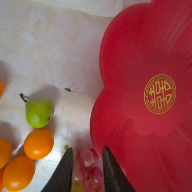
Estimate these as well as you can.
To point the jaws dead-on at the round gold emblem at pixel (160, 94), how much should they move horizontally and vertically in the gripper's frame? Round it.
Shift it 0.12 metres right and 0.01 metres up.

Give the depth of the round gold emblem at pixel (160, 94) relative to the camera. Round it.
Roughly 0.17 metres.

